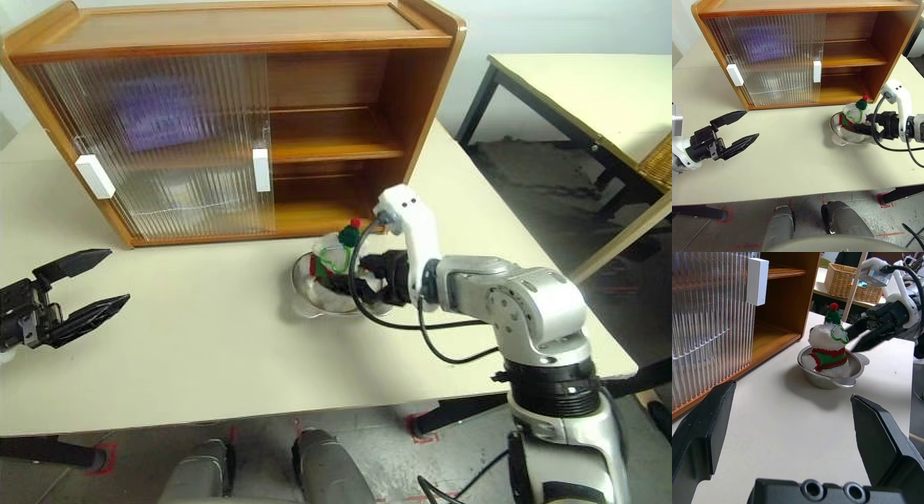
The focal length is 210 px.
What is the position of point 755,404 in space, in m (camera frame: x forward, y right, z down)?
(0.312, -0.065, 0.041)

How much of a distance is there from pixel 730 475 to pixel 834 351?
255mm

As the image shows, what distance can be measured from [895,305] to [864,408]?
29.9cm

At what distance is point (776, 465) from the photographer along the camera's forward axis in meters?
0.232

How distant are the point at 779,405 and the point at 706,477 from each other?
0.809 ft

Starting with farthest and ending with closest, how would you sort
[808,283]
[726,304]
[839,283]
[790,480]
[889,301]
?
[839,283]
[808,283]
[889,301]
[726,304]
[790,480]

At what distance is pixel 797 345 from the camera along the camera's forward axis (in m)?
0.508

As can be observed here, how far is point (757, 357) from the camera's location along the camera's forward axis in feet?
1.258

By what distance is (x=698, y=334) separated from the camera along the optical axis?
0.767ft

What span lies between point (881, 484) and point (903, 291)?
331 mm

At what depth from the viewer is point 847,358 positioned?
1.319 feet

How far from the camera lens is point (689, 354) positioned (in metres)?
0.235

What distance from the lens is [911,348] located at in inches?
24.53

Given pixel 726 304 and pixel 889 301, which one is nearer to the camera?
pixel 726 304

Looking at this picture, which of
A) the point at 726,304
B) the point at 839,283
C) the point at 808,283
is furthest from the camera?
the point at 839,283

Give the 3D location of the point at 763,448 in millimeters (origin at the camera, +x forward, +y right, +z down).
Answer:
(248, -41, 86)

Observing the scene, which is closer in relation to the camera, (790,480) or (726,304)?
(790,480)

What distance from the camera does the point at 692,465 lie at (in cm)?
6.5

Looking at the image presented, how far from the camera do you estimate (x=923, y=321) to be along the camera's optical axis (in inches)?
13.30

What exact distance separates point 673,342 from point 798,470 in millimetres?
195

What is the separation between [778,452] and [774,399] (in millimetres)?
102

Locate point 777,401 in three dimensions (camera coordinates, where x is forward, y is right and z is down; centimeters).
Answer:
(32.8, -3.3, 3.7)

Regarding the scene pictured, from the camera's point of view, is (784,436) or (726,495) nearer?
(726,495)
